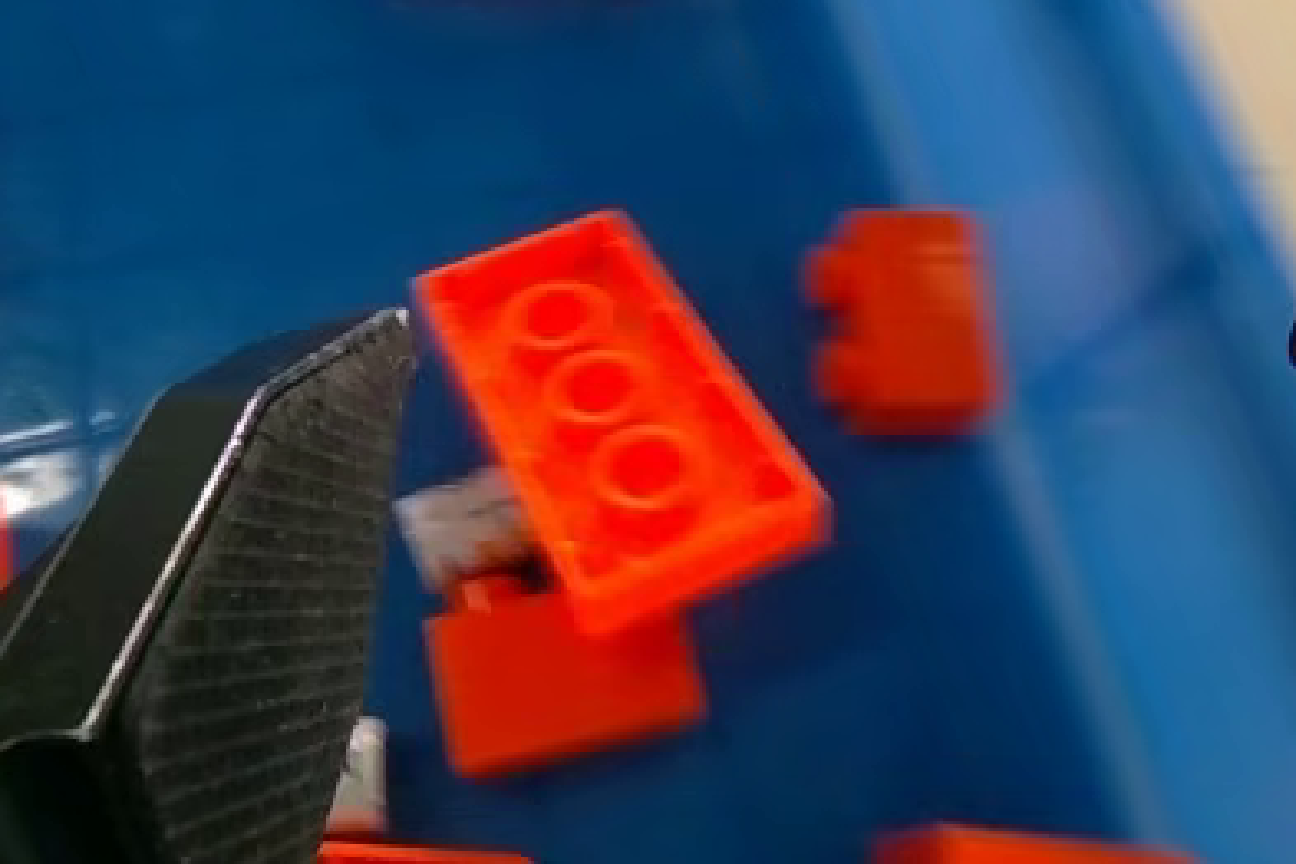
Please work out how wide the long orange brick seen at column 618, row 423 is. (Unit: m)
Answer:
0.030 m.
